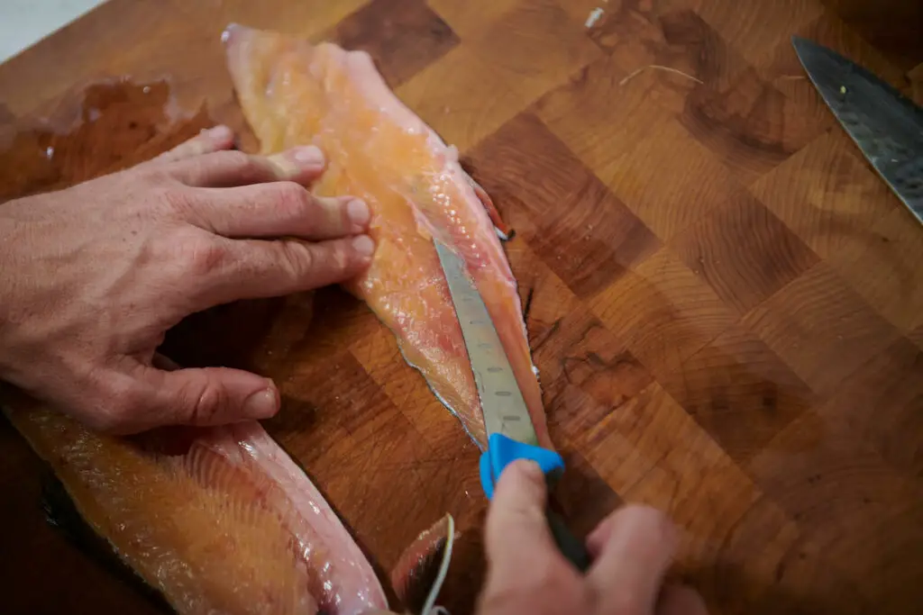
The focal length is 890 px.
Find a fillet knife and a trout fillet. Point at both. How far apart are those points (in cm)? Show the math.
Fillet knife: at (502, 401), depth ≈ 41.7 cm
Trout fillet: at (393, 198), depth ≈ 47.9 cm
Gap across the image ≈ 11.6 cm
Depth gap = 47.9 − 41.7 = 6.2 cm
Straight-line distance = √(gap across the image² + depth gap²) = √(11.6² + 6.2²) = 13.2 cm
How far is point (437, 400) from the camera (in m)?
0.46
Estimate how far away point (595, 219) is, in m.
0.47
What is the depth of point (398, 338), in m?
0.47
